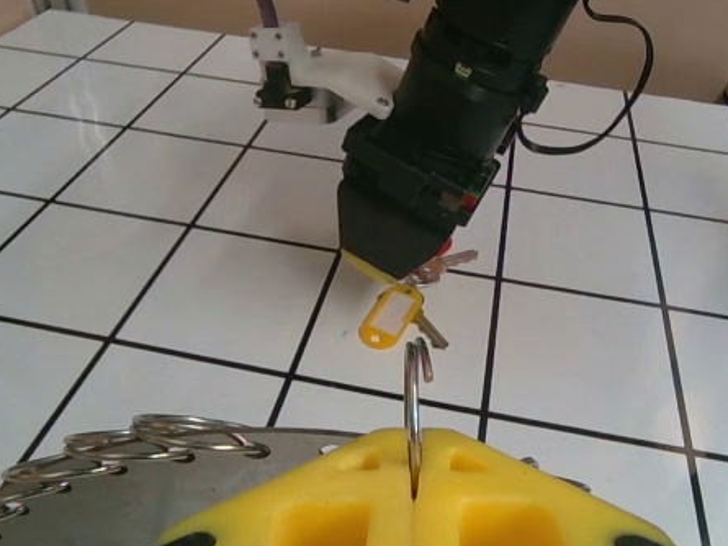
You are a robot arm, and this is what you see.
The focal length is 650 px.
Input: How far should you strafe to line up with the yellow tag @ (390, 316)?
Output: Around 1.2 centimetres to the left.
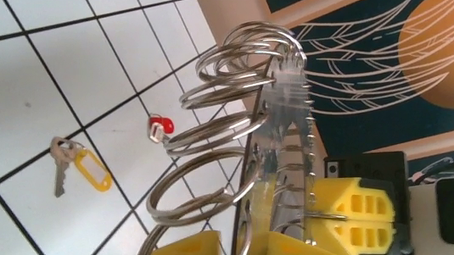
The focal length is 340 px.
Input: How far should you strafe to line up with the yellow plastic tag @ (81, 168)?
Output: Around 14.5 centimetres to the left.
